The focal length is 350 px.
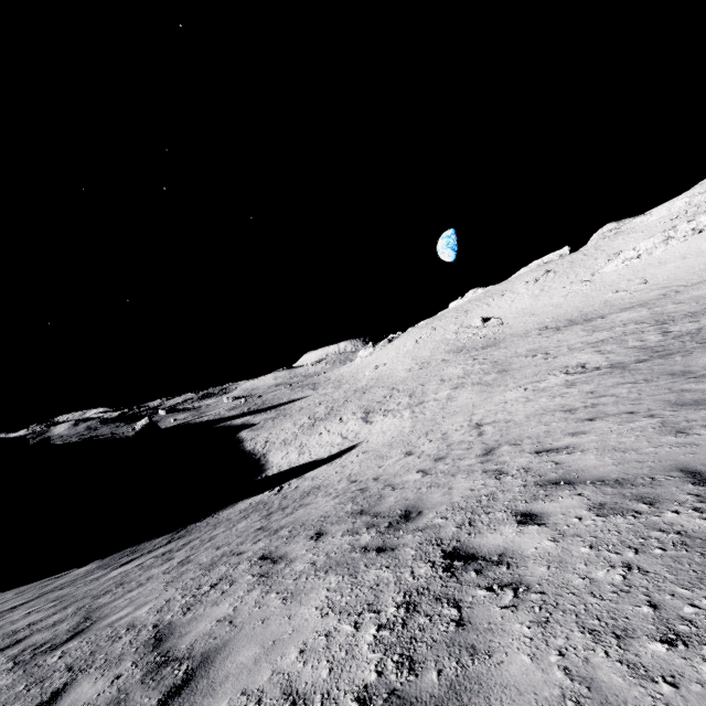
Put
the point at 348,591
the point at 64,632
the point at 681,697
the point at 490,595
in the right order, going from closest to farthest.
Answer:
the point at 681,697 → the point at 490,595 → the point at 348,591 → the point at 64,632

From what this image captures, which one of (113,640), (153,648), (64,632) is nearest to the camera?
(153,648)

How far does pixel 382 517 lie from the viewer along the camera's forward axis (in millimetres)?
6770

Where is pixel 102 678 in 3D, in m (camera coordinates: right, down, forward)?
(-2.86, 3.71, 4.02)

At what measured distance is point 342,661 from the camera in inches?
115

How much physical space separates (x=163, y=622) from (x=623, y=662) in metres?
5.67

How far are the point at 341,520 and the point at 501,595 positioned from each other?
506cm

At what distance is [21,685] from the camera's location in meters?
4.46

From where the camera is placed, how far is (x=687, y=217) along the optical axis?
140 ft

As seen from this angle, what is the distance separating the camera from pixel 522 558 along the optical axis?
11.6 feet

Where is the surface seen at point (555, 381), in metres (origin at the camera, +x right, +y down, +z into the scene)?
(9.95, 1.38, 17.36)

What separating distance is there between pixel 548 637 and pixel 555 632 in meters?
0.06

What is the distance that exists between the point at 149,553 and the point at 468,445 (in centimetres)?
1261

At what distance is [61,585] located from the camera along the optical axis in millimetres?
12312

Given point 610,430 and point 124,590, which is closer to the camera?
point 610,430

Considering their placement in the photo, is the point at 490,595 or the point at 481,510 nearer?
the point at 490,595

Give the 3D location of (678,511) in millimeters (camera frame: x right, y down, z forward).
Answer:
(3192, 1550, 3457)

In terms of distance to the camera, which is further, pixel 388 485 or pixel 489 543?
pixel 388 485

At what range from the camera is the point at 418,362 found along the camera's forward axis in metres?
56.3

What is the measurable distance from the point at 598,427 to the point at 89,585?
14.3m

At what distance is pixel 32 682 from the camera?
446cm

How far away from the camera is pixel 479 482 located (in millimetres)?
6746

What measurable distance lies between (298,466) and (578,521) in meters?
25.8
